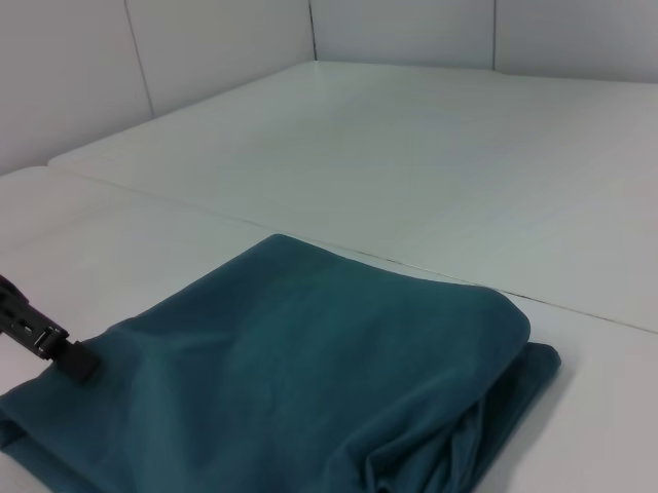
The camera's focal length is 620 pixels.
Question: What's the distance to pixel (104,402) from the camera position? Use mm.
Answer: around 406 mm

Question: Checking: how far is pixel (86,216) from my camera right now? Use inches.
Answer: around 27.7 in

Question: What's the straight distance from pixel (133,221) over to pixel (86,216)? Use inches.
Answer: around 2.6 in

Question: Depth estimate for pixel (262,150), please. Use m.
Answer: around 0.829 m

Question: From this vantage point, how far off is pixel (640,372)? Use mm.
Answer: around 379 mm

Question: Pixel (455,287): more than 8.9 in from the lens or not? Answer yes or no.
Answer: yes

